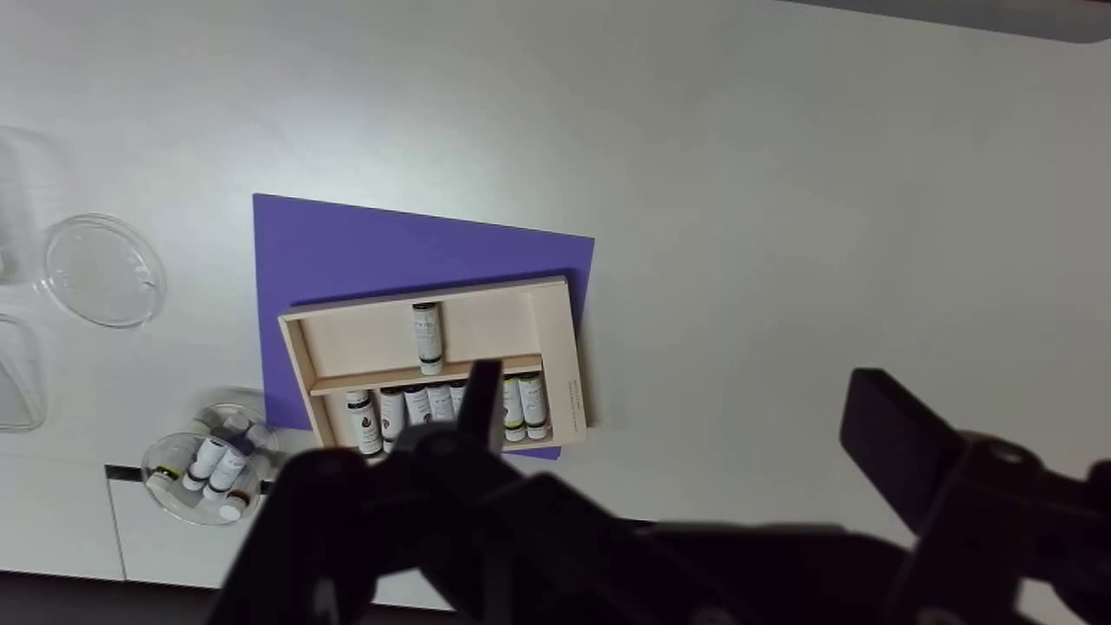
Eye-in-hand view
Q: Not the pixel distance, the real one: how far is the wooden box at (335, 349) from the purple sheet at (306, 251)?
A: about 4.2 inches
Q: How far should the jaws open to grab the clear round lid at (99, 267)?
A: about 4.6 inches
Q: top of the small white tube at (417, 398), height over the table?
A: about 1.1 inches
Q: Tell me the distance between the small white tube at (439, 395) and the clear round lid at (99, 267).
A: about 14.1 inches
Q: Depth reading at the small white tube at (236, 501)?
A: about 25.8 inches
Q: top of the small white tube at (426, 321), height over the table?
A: about 1.1 inches
